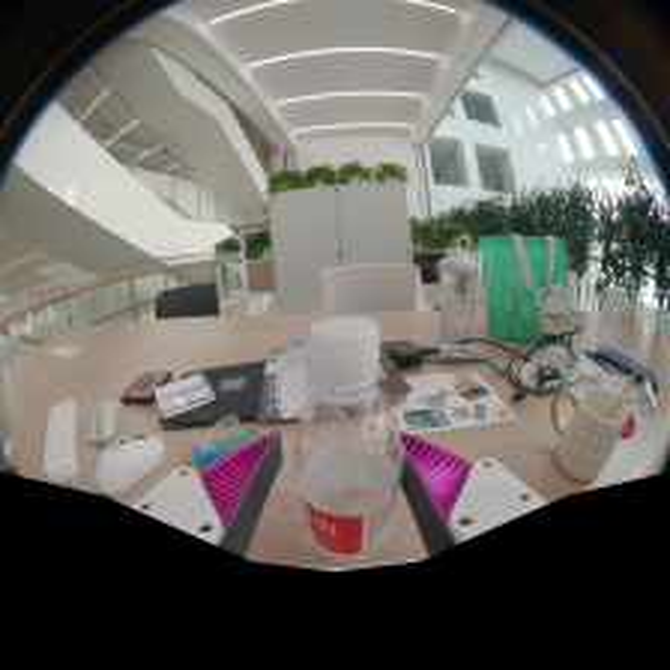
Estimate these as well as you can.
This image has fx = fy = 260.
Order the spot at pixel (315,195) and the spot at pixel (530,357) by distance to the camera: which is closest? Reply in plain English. Comparing the spot at pixel (315,195) and the spot at pixel (530,357), the smaller distance from the camera belongs to the spot at pixel (530,357).
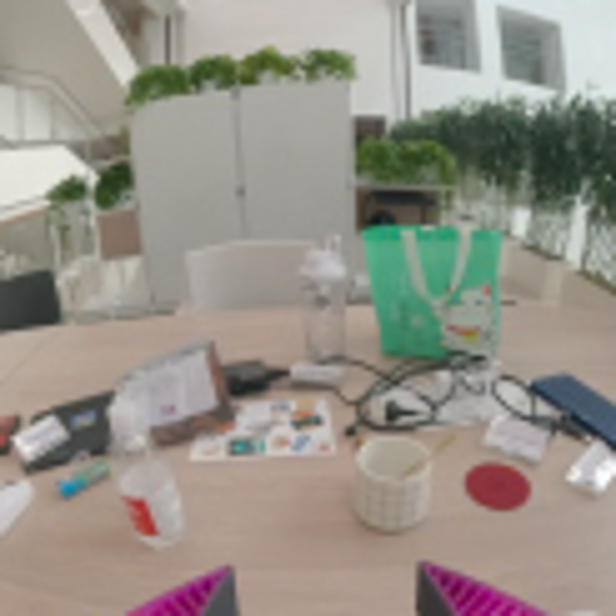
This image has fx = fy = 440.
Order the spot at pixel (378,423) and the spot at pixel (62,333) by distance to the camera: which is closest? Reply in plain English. Comparing the spot at pixel (378,423) and the spot at pixel (62,333), the smaller distance from the camera belongs to the spot at pixel (378,423).
